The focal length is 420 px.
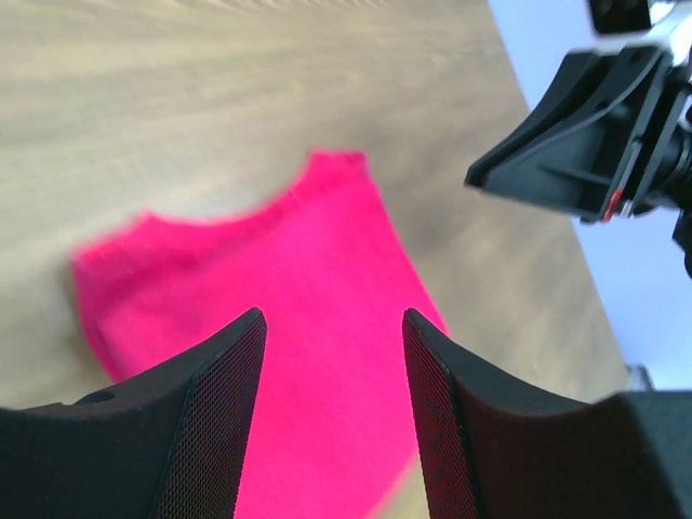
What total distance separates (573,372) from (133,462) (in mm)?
612

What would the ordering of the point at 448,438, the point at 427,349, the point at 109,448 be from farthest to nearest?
the point at 427,349 > the point at 448,438 > the point at 109,448

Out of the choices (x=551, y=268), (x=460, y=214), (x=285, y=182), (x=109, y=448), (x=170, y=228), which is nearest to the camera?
(x=109, y=448)

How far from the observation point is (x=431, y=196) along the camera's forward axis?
429mm

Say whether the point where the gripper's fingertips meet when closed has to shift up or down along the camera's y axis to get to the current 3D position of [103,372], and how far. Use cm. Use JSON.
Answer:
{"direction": "down", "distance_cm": 4.0}

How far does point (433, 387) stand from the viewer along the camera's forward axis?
0.100m

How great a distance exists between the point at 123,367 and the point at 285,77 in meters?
0.243

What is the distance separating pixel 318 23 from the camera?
370mm

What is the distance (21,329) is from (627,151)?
13.36 inches

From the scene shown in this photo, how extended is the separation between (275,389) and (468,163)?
1.139 feet

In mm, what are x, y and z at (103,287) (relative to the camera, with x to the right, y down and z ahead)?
(-129, 11, 220)

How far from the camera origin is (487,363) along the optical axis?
94 millimetres

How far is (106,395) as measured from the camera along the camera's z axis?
7.5 centimetres

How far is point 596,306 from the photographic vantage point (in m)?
0.652

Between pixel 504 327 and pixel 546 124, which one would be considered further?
pixel 504 327

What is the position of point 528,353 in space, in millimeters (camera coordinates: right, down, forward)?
(210, 103, 495)

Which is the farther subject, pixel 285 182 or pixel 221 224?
pixel 285 182

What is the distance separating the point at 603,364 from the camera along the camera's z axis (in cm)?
63.2

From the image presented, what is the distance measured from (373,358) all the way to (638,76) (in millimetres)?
246

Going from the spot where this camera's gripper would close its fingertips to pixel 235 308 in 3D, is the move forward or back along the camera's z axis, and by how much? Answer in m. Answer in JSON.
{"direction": "forward", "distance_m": 0.113}

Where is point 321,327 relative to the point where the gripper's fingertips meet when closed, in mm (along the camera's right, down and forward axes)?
(-14, 27, 151)

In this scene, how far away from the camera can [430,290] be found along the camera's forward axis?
40.1cm

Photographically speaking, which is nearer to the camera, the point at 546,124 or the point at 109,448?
the point at 109,448

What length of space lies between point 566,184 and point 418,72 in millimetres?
258

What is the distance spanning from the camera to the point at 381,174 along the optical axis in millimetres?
386

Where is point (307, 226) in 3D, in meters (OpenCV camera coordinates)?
(-0.030, -0.029, 0.309)

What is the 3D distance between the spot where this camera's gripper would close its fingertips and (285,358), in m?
0.140
